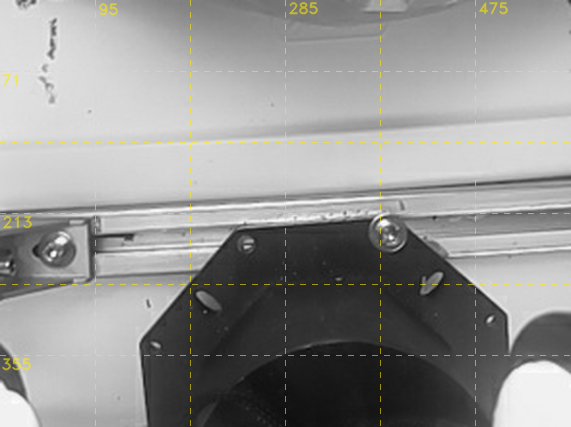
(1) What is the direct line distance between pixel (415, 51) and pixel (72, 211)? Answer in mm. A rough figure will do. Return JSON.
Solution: {"result_mm": 177}
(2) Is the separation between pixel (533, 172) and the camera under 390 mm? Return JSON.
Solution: {"result": true}
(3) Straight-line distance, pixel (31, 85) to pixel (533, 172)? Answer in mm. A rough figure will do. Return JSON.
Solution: {"result_mm": 237}
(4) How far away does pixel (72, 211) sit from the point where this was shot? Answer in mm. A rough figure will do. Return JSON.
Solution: {"result_mm": 302}
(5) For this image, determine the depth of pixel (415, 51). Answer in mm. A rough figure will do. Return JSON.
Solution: {"result_mm": 289}
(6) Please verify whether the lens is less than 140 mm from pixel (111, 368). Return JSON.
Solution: {"result": false}
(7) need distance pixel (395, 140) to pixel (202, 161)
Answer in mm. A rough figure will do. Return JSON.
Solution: {"result_mm": 89}
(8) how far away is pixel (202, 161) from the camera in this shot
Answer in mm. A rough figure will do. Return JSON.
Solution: {"result_mm": 295}
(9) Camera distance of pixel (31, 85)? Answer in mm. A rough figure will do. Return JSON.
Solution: {"result_mm": 291}
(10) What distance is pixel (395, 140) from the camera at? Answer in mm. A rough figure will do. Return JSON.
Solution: {"result_mm": 293}
